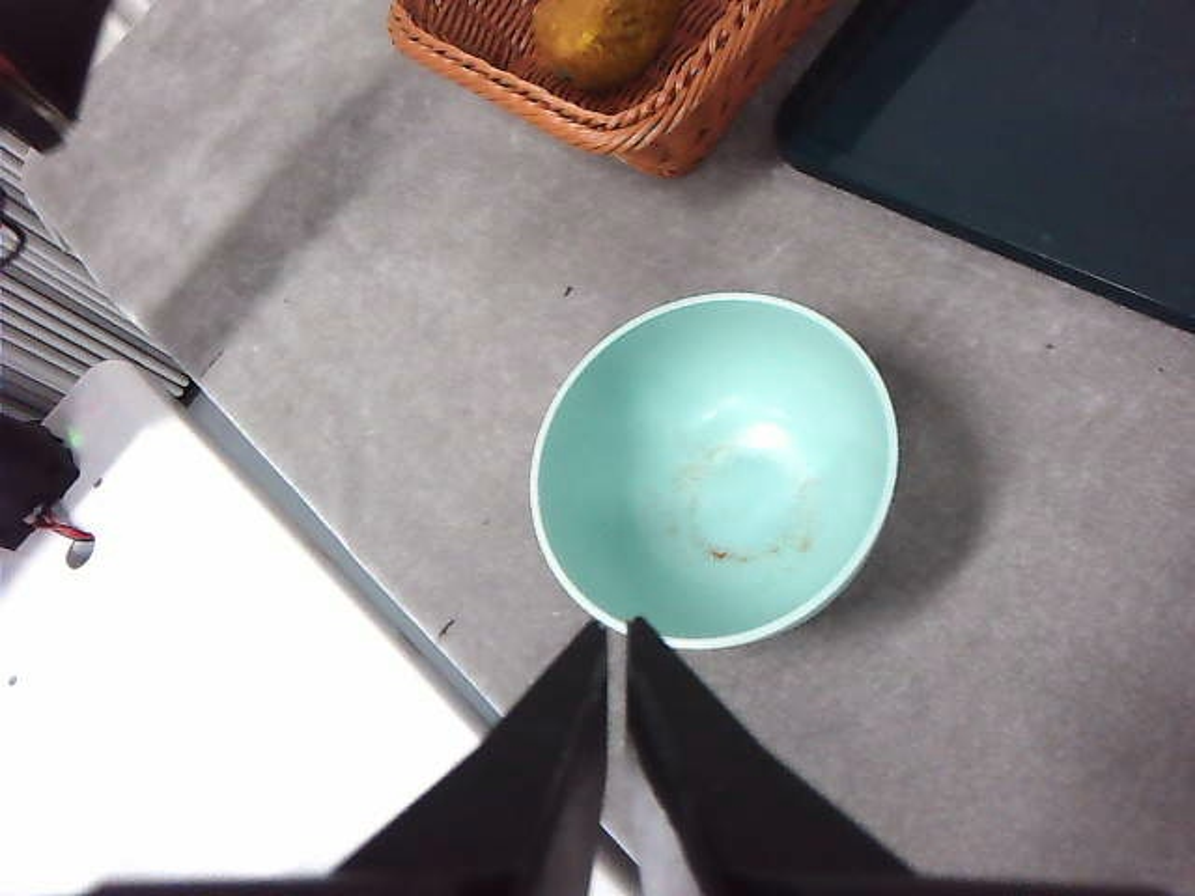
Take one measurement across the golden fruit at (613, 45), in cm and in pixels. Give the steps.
Actual size ≈ 6.0 cm
Edges: (534, 45), (663, 45)
Size in pixels = 663 − 534 = 129 px
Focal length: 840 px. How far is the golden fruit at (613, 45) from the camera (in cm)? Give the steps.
Distance = focal length × actual size / size in pixels = 840 × 6.0 / 129 = 39.1 cm
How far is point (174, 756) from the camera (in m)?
0.365
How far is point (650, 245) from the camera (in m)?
0.376
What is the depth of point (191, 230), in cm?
51.0
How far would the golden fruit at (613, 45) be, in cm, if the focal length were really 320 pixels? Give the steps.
Distance = focal length × actual size / size in pixels = 320 × 6.0 / 129 = 14.9 cm
